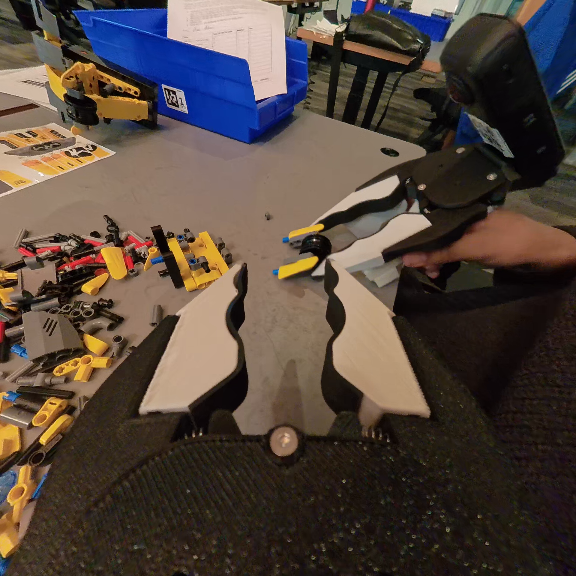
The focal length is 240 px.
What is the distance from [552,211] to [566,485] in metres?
2.84

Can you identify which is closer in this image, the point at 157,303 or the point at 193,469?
the point at 193,469

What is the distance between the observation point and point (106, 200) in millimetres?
265

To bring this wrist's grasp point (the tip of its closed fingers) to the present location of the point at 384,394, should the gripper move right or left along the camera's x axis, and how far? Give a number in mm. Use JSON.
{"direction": "right", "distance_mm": 26}

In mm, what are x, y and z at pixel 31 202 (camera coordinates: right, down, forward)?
(-264, -87, 248)

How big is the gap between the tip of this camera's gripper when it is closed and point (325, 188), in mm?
230

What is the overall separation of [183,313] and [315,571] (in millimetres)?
80

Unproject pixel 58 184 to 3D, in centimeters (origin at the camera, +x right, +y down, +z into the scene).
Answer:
(-25.9, -11.7, 27.2)

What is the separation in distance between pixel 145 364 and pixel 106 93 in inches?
15.78

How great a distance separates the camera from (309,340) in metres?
0.20

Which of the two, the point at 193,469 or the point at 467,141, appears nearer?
the point at 193,469

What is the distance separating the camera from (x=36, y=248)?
213mm

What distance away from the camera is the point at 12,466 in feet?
0.42

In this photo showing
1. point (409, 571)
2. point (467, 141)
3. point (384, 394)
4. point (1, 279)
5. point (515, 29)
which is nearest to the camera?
point (409, 571)

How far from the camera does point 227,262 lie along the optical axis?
0.23 metres

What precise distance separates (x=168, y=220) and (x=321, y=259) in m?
0.17

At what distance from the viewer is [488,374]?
175 millimetres

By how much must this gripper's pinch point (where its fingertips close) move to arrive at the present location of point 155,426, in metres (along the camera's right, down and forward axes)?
(-0.032, 0.048, -0.094)

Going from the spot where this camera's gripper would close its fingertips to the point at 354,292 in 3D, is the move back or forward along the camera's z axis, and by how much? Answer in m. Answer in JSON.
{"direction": "back", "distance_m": 0.047}

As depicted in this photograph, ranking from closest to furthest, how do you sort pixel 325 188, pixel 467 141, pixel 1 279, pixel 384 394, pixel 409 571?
pixel 409 571 → pixel 384 394 → pixel 1 279 → pixel 325 188 → pixel 467 141

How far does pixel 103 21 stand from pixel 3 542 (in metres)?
0.55

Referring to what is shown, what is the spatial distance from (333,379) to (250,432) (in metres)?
0.11

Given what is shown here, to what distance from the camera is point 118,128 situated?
364 millimetres

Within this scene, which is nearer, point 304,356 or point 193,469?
point 193,469

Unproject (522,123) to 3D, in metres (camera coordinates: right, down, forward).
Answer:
(0.141, -0.099, 0.146)

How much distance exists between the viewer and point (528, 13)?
1487 millimetres

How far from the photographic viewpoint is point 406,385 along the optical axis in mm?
68
